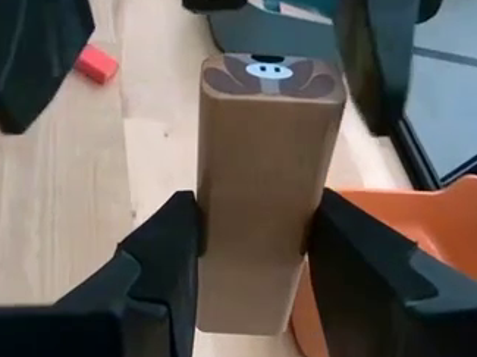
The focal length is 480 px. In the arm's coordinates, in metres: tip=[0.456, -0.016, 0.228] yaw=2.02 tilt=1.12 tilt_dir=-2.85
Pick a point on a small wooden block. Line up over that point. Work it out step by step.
Small wooden block: at (275, 97)
Where the gripper would land: (250, 208)
Offset right in the picture ≈ -0.009 m (as if seen from straight overhead; perspective puts the point's pixel right of the landing spot)
Offset up in the picture ≈ 0.000 m
Picture right, in the arm's axes = (cos(yaw), sin(yaw)) = (cos(2.02), sin(2.02)) = (-0.434, 0.901)
Picture up, in the arm's axes = (-sin(yaw), cos(yaw)) = (-0.901, -0.434)
Move = offset right * picture right + offset up * picture up = -0.009 * (-0.434, 0.901) + 0.000 * (-0.901, -0.434) = (0.004, -0.008) m
New position = tip + move = (0.456, -0.016) + (0.004, -0.008) = (0.460, -0.024) m
Length of the move = sqrt(0.004^2 + (-0.008)^2) = 0.009 m
Lined up before the move (within 0.02 m)? 0.009 < 0.02, so yes
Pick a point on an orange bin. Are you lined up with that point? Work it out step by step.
Orange bin: at (460, 222)
Where the gripper would land: (250, 208)
Offset right in the picture ≈ 0.293 m
Offset up in the picture ≈ 0.159 m (as if seen from straight overhead; perspective puts the point's pixel below the landing spot)
Picture right, in the arm's axes = (cos(yaw), sin(yaw)) = (cos(2.02), sin(2.02)) = (-0.434, 0.901)
Picture up, in the arm's axes = (-sin(yaw), cos(yaw)) = (-0.901, -0.434)
Move = offset right * picture right + offset up * picture up = 0.293 * (-0.434, 0.901) + 0.159 * (-0.901, -0.434) = (-0.270, 0.195) m
New position = tip + move = (0.456, -0.016) + (-0.270, 0.195) = (0.186, 0.179) m
Length of the move = sqrt((-0.270)^2 + 0.195^2) = 0.333 m
Lined up (within 0.02 m)? 0.333 >= 0.02, so no
